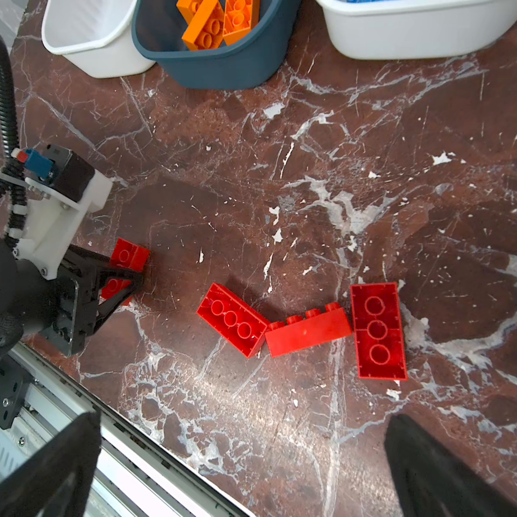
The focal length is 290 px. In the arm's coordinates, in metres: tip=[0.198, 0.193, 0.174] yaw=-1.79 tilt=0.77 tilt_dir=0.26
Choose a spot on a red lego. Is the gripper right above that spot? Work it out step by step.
Red lego: at (377, 316)
Going straight down, the gripper lands at: (318, 362)
Error right in the image ≈ 0.047 m
Error up in the image ≈ 0.035 m
Image right, in the arm's axes = (cos(yaw), sin(yaw)) = (cos(-1.79), sin(-1.79)) = (-0.217, -0.976)
Image up, in the arm's axes = (-sin(yaw), cos(yaw)) = (0.976, -0.217)
Move = error right × image right + error up × image up = 0.047 × (-0.217, -0.976) + 0.035 × (0.976, -0.217) = (0.024, -0.053) m
New position = tip + move = (0.198, 0.193) + (0.024, -0.053) = (0.222, 0.140) m
Length of the move = √(0.024² + (-0.053)²) = 0.058 m
Lined up (within 0.02 m)? 0.058 ≥ 0.02, so no
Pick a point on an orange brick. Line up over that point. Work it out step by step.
Orange brick: at (202, 36)
Going straight down, the gripper lands at: (318, 362)
Error right in the image ≈ -0.097 m
Error up in the image ≈ 0.314 m
Image right, in the arm's axes = (cos(yaw), sin(yaw)) = (cos(-1.79), sin(-1.79)) = (-0.217, -0.976)
Image up, in the arm's axes = (-sin(yaw), cos(yaw)) = (0.976, -0.217)
Move = error right × image right + error up × image up = -0.097 × (-0.217, -0.976) + 0.314 × (0.976, -0.217) = (0.328, 0.027) m
New position = tip + move = (0.198, 0.193) + (0.328, 0.027) = (0.526, 0.220) m
Length of the move = √(0.328² + 0.027²) = 0.329 m
Lined up before the move (within 0.02 m)? 0.329 ≥ 0.02, so no
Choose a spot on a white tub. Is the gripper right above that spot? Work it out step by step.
White tub: at (388, 29)
Going straight down, the gripper lands at: (318, 362)
Error right in the image ≈ 0.074 m
Error up in the image ≈ 0.234 m
Image right, in the arm's axes = (cos(yaw), sin(yaw)) = (cos(-1.79), sin(-1.79)) = (-0.217, -0.976)
Image up, in the arm's axes = (-sin(yaw), cos(yaw)) = (0.976, -0.217)
Move = error right × image right + error up × image up = 0.074 × (-0.217, -0.976) + 0.234 × (0.976, -0.217) = (0.212, -0.123) m
New position = tip + move = (0.198, 0.193) + (0.212, -0.123) = (0.410, 0.070) m
Length of the move = √(0.212² + (-0.123)²) = 0.245 m
Lined up (within 0.02 m)? 0.245 ≥ 0.02, so no
